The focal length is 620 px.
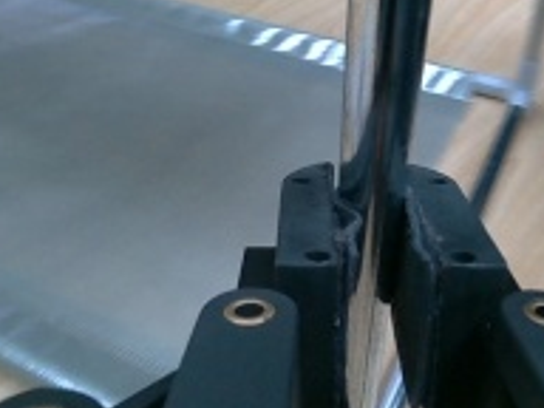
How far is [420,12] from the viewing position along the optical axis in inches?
3.08

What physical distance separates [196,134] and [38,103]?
9.4 cm

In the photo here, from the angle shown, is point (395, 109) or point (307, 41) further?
point (307, 41)

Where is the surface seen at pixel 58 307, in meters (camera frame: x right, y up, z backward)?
(-0.079, -0.038, -0.235)

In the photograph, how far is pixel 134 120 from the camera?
330 mm

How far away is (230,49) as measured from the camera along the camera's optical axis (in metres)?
0.390

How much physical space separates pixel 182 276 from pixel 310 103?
0.140m

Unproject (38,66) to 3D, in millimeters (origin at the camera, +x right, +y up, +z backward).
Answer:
(-139, 82, -372)

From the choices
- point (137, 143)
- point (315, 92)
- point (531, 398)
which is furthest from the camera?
point (315, 92)

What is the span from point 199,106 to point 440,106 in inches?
5.32

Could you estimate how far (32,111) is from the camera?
0.335 meters

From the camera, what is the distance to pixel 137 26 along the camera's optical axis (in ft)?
1.358

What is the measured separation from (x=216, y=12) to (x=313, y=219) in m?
0.371

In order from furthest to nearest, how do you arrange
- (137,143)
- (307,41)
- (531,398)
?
(307,41) → (137,143) → (531,398)

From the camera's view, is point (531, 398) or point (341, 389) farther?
point (341, 389)

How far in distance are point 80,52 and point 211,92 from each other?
0.095 m

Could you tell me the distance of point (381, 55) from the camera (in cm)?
8.1

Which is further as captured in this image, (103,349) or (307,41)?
(307,41)

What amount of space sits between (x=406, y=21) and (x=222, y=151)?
0.769 feet

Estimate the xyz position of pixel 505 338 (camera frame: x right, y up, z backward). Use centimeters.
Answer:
(2.6, -1.5, -6.7)

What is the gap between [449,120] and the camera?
1.094 feet

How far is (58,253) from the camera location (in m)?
0.256

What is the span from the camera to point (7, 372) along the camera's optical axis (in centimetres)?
21.4
